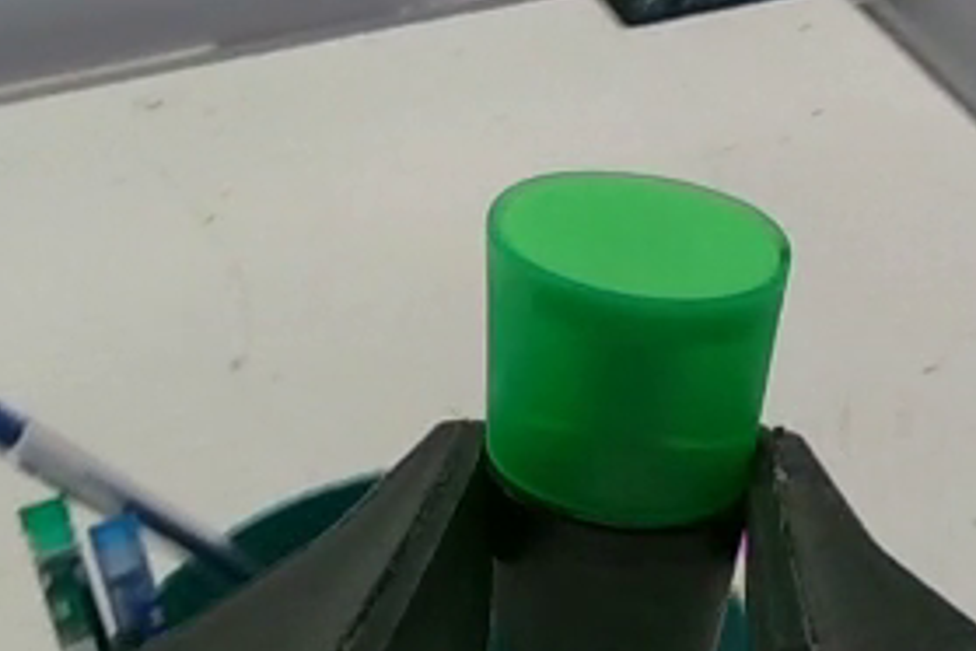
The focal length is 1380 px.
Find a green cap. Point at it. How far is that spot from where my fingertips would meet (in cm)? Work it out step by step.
Where the fingertips would meet: pixel (623, 459), depth ~ 14.9 cm
Green cap: pixel (634, 281), depth ~ 11.9 cm
Forward = object depth - fingertip depth = 11.9 - 14.9 = -3.0 cm
Right of the fingertips ~ 0.2 cm
Down from the fingertips ~ -1.9 cm
Distance = sqrt(forward**2 + right**2 + down**2) = sqrt((-3.0)**2 + 0.2**2 + (-1.9)**2) = 3.6 cm
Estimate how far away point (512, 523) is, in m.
0.116
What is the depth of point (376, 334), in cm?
48.3
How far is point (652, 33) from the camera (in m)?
0.634
